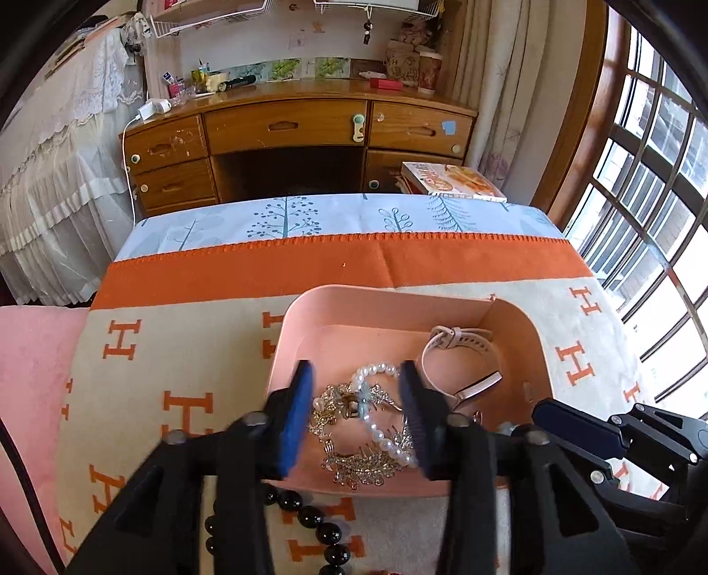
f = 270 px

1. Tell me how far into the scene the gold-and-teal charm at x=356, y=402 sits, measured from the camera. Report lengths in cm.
16.5 centimeters
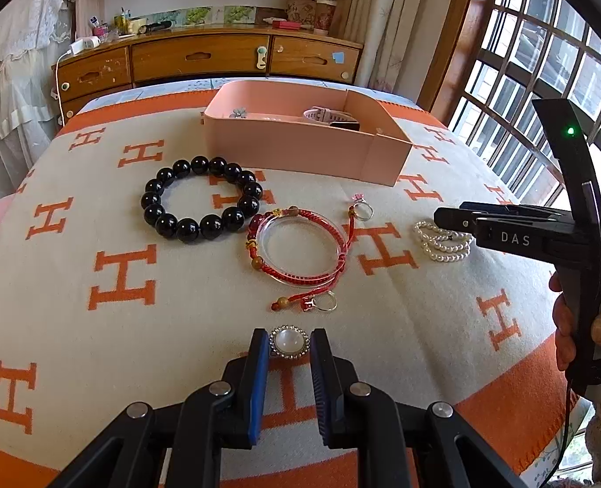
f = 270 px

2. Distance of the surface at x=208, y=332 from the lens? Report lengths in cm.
12.9 centimeters
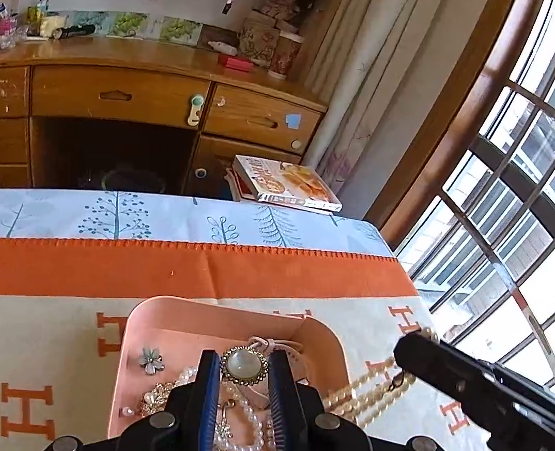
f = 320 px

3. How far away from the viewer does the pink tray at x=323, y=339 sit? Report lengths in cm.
26.6 centimeters
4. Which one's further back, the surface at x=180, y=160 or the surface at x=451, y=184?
the surface at x=180, y=160
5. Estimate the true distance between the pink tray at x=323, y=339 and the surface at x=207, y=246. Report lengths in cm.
16.7 centimeters
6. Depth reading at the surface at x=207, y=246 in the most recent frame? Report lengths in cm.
35.3 centimeters
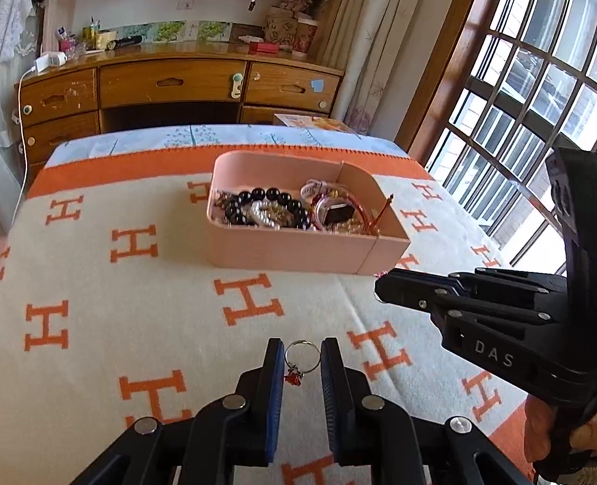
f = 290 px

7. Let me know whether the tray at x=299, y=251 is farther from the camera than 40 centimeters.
no
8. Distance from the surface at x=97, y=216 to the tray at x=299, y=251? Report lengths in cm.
21.5 centimeters
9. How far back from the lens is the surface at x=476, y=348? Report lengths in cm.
10.0 centimeters
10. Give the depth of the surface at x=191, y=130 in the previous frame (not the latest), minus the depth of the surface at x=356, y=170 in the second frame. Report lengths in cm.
67.7 centimeters
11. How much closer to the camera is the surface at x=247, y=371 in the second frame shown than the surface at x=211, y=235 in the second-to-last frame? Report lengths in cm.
29.2 centimeters
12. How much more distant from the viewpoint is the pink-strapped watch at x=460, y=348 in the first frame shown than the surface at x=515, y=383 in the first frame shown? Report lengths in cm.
3.2 centimeters
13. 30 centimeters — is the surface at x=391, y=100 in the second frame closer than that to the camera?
no
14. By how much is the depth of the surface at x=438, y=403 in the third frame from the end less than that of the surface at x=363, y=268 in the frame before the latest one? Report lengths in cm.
38.2 centimeters
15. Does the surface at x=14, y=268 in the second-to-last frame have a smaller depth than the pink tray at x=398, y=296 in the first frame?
no
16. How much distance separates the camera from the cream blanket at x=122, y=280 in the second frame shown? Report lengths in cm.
13.7 centimeters
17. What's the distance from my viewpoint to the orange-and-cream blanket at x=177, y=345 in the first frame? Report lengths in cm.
19.4 centimeters
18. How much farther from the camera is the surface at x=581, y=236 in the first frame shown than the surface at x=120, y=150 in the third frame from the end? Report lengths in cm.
44.3 centimeters
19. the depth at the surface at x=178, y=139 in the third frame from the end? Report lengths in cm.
24.8 centimeters
